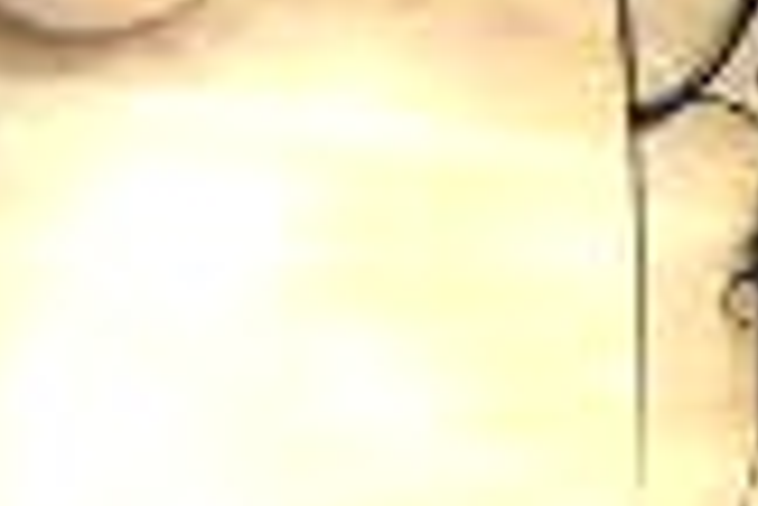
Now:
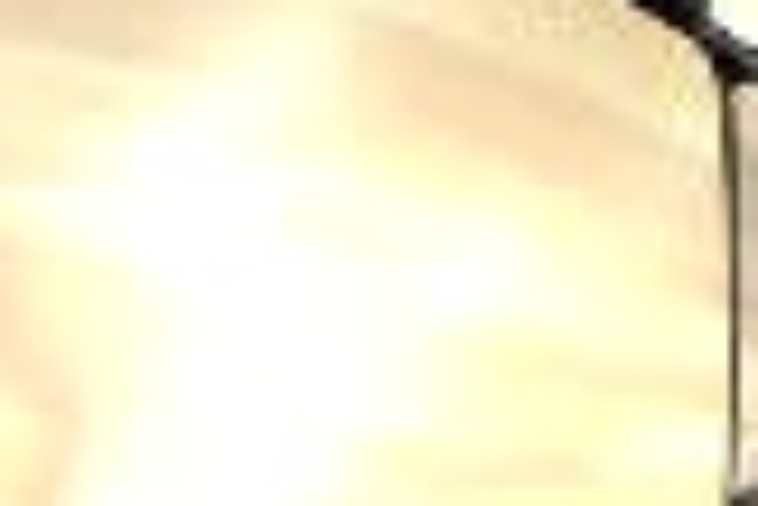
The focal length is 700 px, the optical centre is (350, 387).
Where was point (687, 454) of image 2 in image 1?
[562, 3]
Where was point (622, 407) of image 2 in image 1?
out of view
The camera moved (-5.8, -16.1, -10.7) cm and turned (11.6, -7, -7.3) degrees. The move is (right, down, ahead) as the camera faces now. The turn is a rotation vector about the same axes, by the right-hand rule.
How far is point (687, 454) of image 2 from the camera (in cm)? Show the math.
Same point in image 1: (562, 3)
Lens distortion: too large to triangulate
Depth by eye ≈ 45.3 cm
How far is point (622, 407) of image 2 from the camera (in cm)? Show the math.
Same point in image 1: out of view, so can't triangulate
Depth by eye ≈ 43.2 cm
